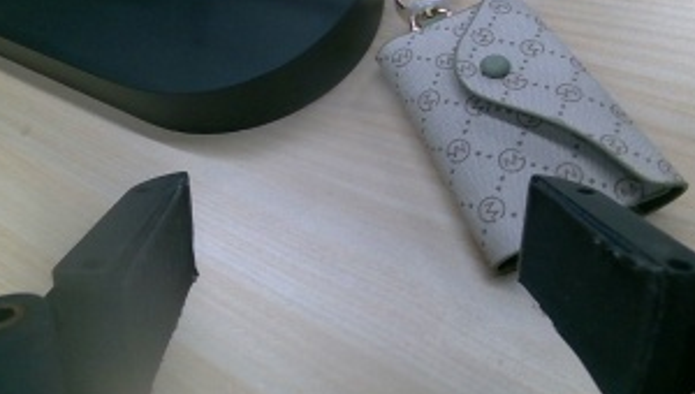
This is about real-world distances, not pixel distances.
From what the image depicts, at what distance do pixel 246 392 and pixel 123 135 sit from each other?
0.433 feet

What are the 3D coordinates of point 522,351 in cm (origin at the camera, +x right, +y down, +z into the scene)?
(5.4, 4.8, 16.4)

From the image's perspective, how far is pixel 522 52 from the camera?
0.186 m

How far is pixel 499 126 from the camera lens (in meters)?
0.177

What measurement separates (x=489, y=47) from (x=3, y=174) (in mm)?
225

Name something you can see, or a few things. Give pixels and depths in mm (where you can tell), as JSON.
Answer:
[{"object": "tray", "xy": [158, 91]}, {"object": "key pouch", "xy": [527, 117], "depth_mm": 177}]

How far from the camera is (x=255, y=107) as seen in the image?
0.207 m

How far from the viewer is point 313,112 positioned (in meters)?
0.219

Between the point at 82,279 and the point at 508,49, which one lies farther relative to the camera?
the point at 508,49

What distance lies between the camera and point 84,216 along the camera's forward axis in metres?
0.210

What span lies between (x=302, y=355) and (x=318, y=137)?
0.088m

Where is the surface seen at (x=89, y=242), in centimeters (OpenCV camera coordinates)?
(-3.8, 0.7, 7.2)

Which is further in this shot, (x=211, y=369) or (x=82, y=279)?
(x=211, y=369)

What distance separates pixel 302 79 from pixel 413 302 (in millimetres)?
99

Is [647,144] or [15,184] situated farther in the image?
[15,184]

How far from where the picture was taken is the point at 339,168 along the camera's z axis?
204mm

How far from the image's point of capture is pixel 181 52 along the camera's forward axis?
24.6cm

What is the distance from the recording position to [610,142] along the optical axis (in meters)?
0.162
